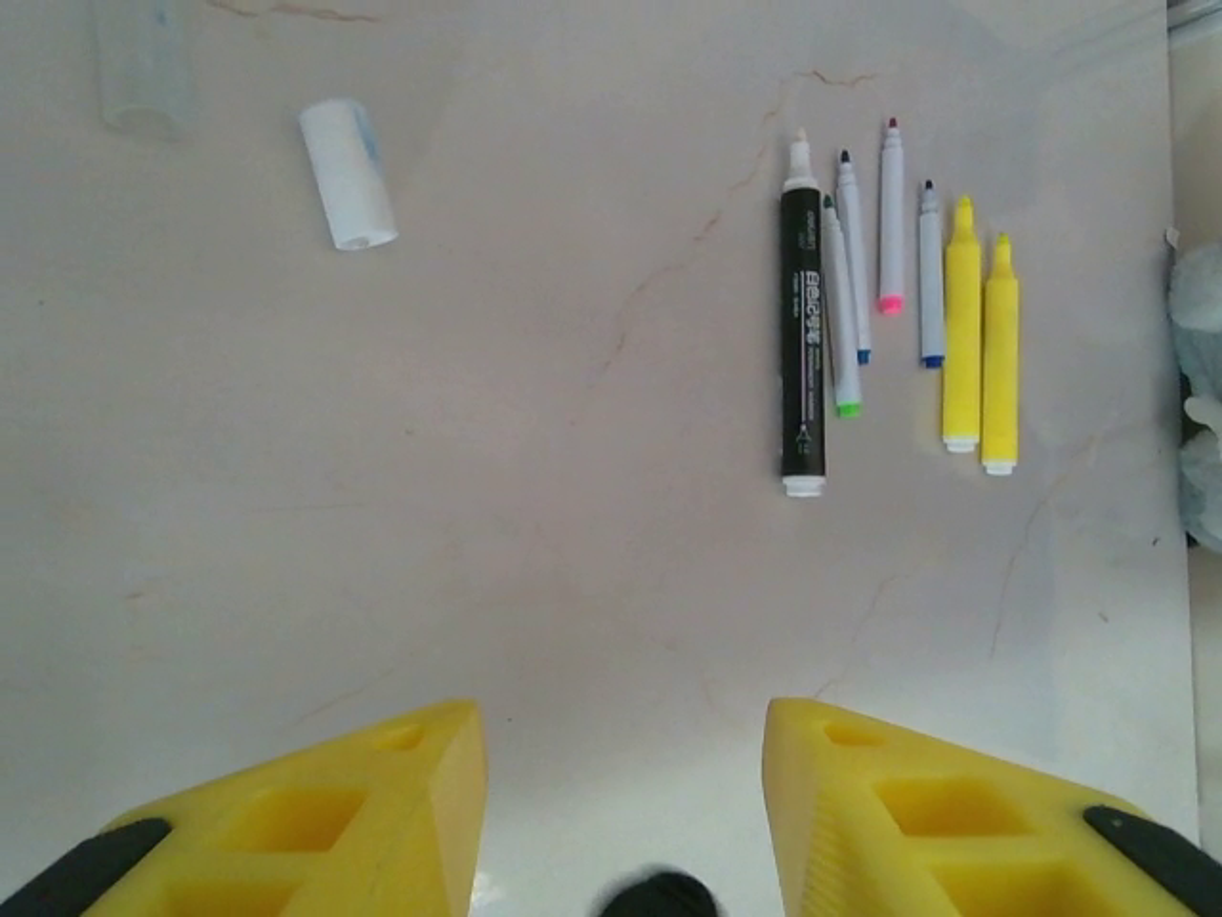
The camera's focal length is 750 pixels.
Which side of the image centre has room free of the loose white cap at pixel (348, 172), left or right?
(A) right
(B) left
A
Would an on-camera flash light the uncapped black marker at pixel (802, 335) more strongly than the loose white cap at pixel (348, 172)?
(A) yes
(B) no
B
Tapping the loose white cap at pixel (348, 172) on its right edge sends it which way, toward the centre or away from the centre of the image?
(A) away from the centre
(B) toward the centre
A
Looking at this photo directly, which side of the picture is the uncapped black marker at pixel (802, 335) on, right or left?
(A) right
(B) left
A
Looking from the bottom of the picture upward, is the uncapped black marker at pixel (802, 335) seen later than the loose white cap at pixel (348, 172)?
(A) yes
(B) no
B
